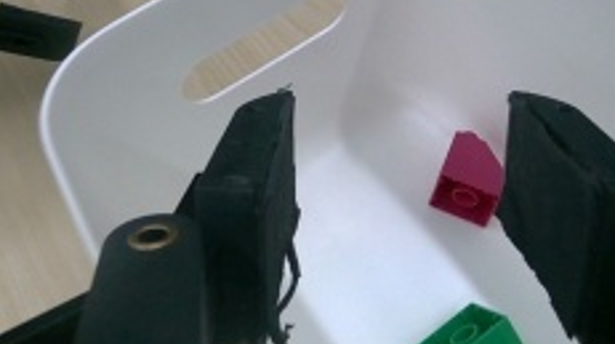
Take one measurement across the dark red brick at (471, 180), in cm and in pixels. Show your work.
Physical size ≈ 4.2 cm
Edges: (458, 218), (486, 143)
Size in the image = √((486 - 458)² + (218 - 143)²) = 80 px
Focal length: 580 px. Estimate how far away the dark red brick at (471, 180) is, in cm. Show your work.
Distance = focal length · physical size / size in the image = 580 · 4.2 / 80 = 30.4 cm
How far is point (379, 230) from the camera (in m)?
0.30
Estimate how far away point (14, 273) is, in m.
0.30
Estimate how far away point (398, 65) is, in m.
0.31
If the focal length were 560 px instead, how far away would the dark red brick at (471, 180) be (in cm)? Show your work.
Distance = focal length · physical size / size in the image = 560 · 4.2 / 80 = 29.4 cm
